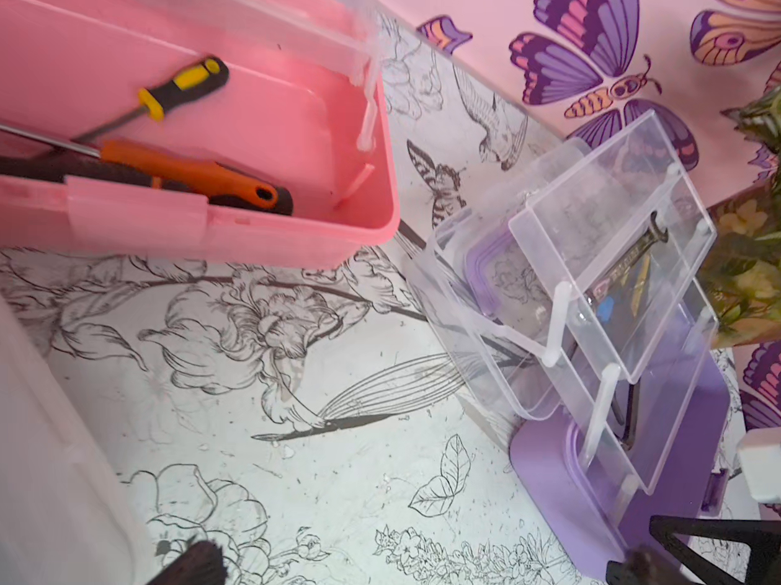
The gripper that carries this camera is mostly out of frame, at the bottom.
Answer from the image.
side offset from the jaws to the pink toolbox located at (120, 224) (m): left 0.13
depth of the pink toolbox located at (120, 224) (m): 0.17
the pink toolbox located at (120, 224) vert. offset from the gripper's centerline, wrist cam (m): up 0.05
